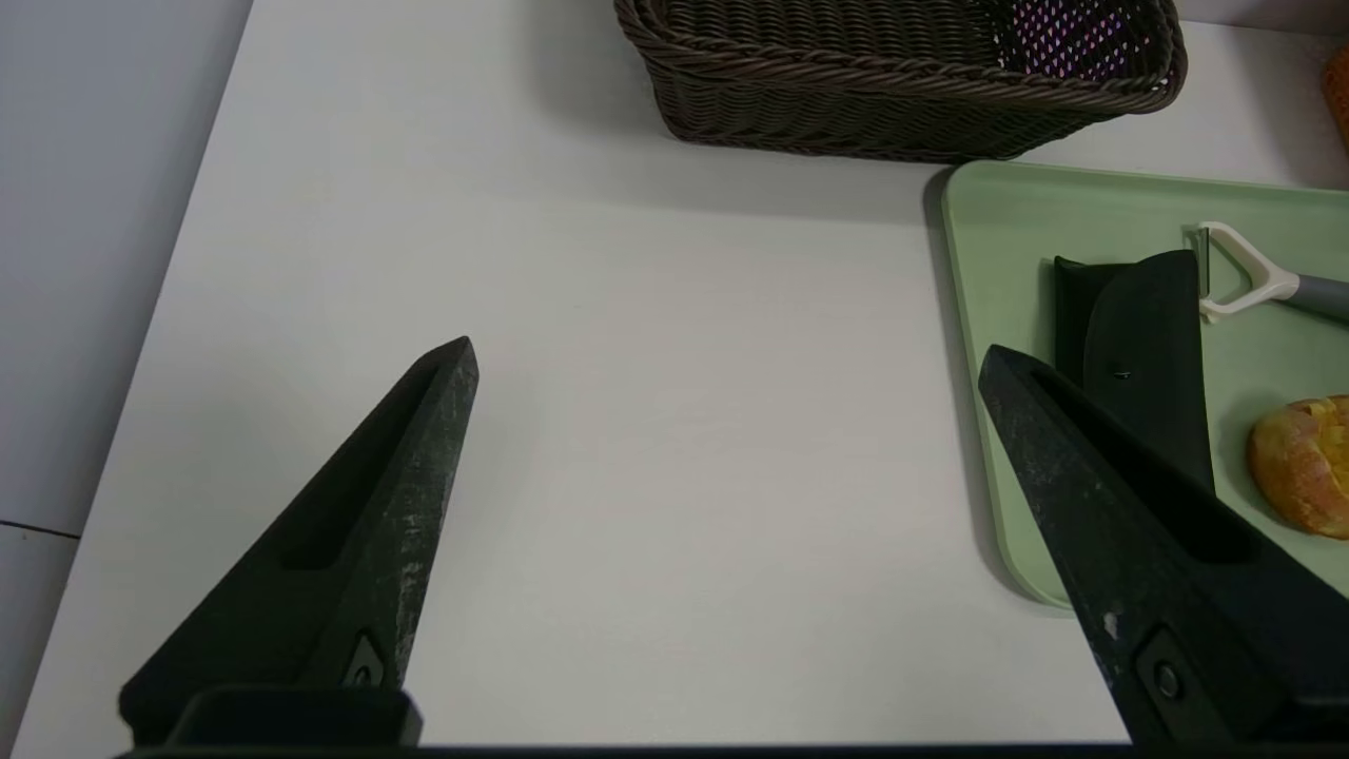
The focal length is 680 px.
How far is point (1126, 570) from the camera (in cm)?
8.4
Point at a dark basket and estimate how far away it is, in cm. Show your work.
Location: (896, 85)
Endpoints: (651, 82), (1183, 82)
Span in pixels = 1183 - 651 = 532 px
Real span ≈ 27.1 cm
Distance from the camera = focal length * real span / span in pixels = 680 * 27.1 / 532 = 34.6 cm
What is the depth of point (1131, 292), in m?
0.36
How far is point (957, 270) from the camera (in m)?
0.39
